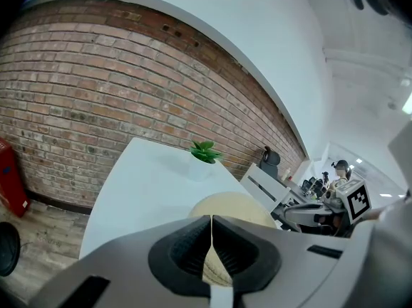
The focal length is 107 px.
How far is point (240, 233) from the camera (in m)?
0.069
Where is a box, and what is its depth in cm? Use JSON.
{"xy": [241, 205], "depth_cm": 22.1}
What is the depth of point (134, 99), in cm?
44.4
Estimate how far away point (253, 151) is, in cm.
106.6
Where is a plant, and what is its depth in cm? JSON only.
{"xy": [204, 152], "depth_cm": 39.6}
